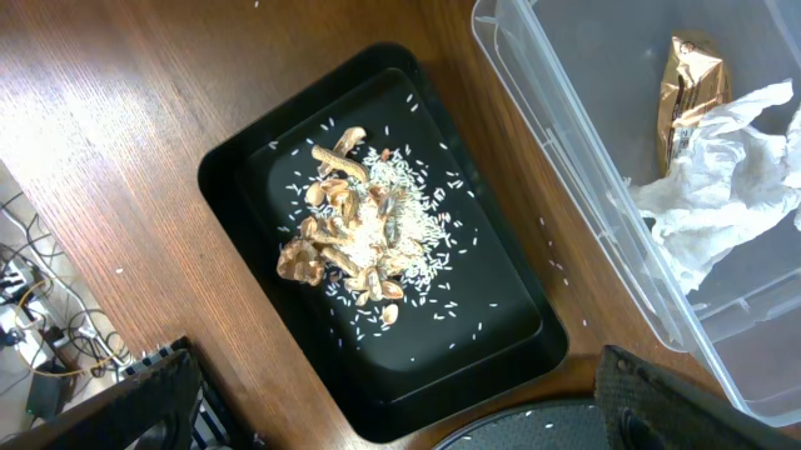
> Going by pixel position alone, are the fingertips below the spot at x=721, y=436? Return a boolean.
false
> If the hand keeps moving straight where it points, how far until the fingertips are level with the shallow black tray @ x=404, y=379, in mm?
~195 mm
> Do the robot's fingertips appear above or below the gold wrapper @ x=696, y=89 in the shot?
below
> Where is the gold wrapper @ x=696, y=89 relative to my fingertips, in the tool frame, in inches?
right 7.8 in / up 1.4 in / forward 8.3 in
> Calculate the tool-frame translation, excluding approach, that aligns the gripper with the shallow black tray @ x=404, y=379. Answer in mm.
right 3 mm / down 211 mm
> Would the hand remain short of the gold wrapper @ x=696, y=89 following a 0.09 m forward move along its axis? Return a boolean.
true
